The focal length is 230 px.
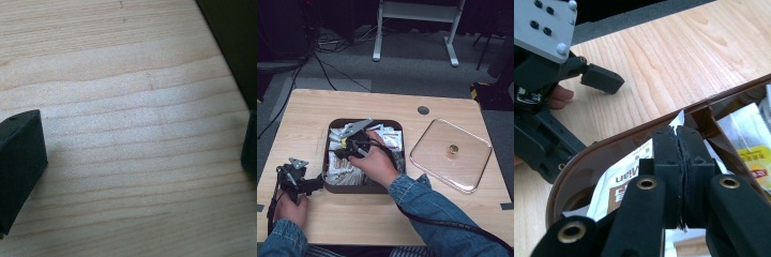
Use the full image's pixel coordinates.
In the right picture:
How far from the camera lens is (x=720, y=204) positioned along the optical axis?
0.204 ft

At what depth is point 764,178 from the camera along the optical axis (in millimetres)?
163

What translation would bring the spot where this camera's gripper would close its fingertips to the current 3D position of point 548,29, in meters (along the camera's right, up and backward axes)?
(-0.068, 0.062, -0.022)

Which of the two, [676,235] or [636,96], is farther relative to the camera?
[636,96]

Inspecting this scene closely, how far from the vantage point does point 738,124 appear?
177mm

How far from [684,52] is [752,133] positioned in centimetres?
15.5

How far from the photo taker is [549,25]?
13.7cm

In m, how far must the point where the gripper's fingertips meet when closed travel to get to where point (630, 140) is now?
0.059

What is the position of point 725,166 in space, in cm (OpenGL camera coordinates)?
(6.1, -2.8, -16.7)

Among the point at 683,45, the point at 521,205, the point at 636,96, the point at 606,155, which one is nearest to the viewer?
the point at 606,155

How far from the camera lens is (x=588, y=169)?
0.167 metres

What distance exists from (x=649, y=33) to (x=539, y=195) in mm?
236

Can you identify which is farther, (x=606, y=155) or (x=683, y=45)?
(x=683, y=45)

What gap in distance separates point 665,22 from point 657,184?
30.1 cm

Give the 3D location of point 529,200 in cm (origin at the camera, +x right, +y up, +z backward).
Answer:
(-10.1, -6.5, -21.4)

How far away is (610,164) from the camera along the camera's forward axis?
0.569 ft

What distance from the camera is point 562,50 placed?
13.2cm

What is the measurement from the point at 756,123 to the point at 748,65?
0.119 m

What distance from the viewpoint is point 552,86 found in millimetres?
237

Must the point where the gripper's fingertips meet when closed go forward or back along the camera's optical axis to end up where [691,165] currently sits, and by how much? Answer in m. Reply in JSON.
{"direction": "back", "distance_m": 0.036}

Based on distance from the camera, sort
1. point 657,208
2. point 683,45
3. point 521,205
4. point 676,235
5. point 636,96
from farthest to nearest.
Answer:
point 683,45 > point 636,96 > point 521,205 > point 676,235 > point 657,208

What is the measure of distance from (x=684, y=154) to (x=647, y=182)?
20 mm

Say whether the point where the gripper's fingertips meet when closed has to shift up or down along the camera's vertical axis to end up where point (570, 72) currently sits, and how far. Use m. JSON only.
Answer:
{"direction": "up", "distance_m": 0.060}

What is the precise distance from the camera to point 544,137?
0.169m

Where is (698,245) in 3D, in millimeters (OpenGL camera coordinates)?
(33, -69, -135)

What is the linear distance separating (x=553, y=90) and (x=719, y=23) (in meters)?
0.227

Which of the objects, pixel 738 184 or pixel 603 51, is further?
pixel 603 51
